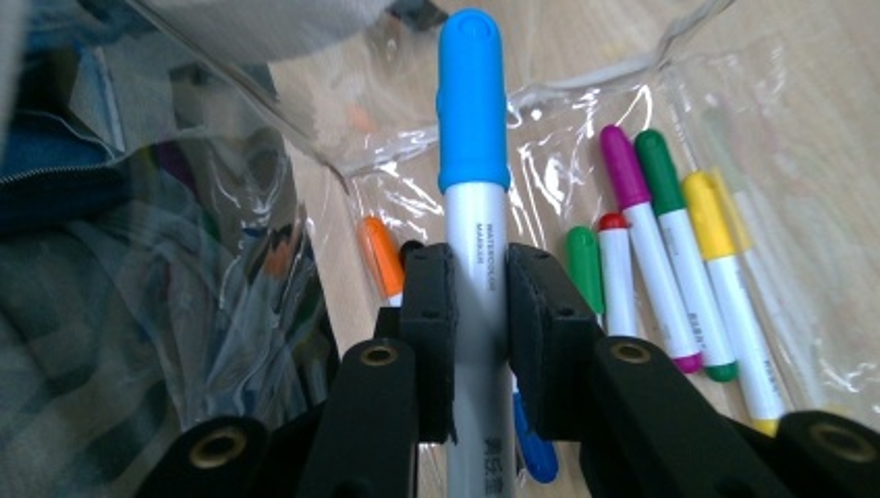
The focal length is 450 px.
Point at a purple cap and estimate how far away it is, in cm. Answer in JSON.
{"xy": [625, 171], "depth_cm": 23.6}
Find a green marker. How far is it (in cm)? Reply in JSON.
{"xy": [658, 169], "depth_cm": 23.4}
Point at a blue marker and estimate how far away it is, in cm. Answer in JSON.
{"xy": [472, 98], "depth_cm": 12.0}
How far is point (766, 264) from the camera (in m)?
0.237
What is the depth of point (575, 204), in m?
0.251
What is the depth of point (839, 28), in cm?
24.9
